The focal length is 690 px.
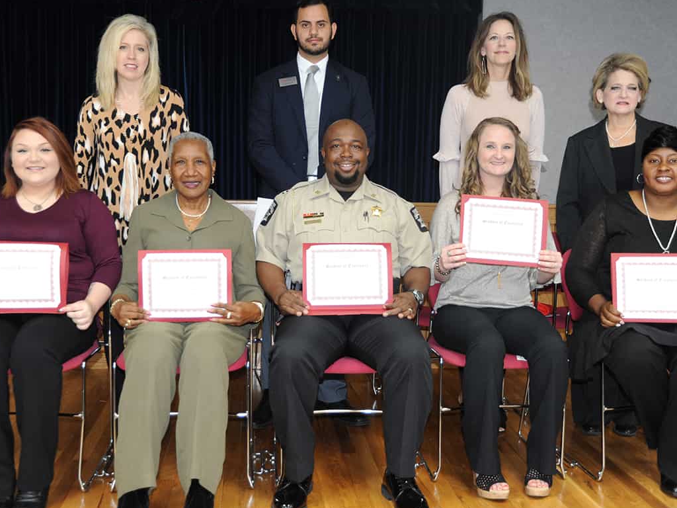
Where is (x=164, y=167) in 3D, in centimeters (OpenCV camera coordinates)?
(-87, -43, 345)

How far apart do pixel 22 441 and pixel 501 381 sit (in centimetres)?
194

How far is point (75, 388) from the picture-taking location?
4.47m

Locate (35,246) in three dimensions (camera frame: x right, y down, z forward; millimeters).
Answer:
(-1207, -31, 2759)

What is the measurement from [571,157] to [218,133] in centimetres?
475

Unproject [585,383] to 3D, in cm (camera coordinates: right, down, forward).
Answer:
(132, 69, 368)

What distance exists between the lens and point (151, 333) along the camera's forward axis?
9.03 feet

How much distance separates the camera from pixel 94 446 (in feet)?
11.4

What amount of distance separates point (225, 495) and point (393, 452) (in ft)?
2.40

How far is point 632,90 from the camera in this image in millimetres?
3486

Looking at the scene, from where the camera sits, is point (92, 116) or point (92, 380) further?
point (92, 380)

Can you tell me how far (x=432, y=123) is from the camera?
7618 mm

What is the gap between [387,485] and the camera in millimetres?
2866

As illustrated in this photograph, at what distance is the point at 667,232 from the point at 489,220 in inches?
33.5

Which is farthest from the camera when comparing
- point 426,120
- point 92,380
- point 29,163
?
point 426,120

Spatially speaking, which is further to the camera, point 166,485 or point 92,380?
point 92,380

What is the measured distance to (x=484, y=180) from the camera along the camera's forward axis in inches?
129

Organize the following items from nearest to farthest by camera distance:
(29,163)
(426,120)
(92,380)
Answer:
(29,163) < (92,380) < (426,120)

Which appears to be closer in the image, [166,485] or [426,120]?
[166,485]

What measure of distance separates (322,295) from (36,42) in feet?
18.7

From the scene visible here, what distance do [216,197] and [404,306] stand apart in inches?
39.2

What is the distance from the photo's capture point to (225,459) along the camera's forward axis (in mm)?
3322

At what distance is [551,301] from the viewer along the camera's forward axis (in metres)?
4.90
